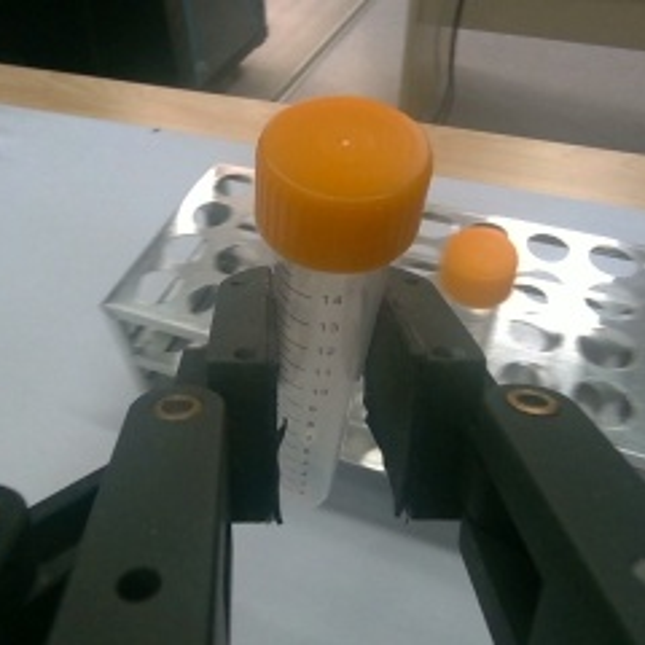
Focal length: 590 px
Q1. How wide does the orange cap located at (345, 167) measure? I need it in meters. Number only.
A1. 0.017

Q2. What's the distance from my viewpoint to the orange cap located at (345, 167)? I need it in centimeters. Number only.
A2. 5.7

